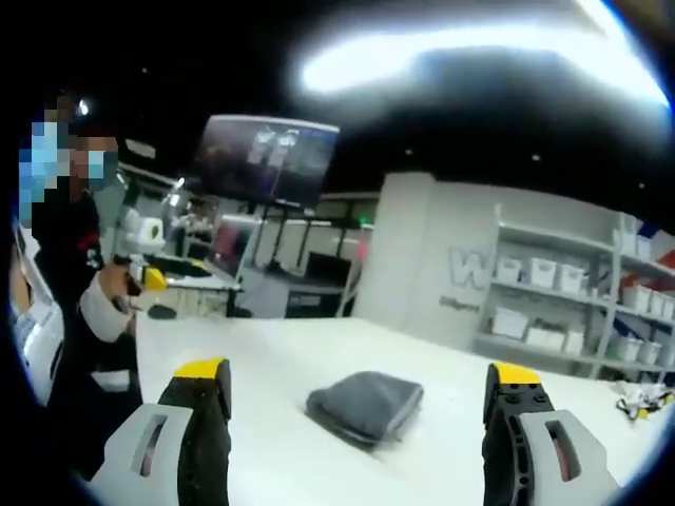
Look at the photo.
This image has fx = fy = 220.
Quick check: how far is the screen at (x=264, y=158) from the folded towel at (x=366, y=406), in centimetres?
80.6 cm
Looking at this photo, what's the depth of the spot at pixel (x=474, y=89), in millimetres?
1384 mm
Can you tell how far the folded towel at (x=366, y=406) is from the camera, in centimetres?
33.0 cm
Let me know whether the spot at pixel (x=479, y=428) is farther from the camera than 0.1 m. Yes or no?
yes
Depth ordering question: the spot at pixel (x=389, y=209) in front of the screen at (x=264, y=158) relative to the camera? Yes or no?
no
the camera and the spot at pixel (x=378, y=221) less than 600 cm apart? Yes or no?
yes
